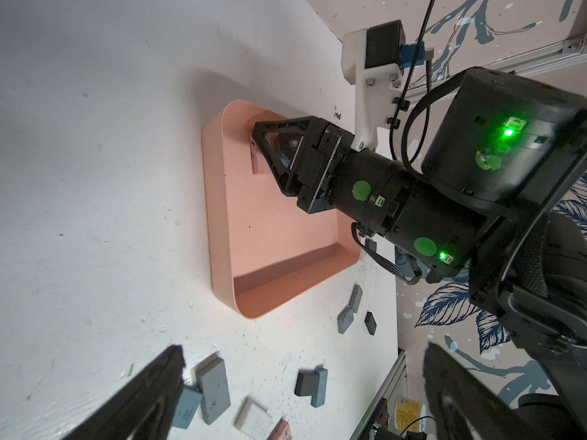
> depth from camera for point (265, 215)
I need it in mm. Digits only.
297
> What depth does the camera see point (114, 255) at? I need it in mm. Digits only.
180
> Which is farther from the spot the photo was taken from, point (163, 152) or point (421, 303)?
point (421, 303)
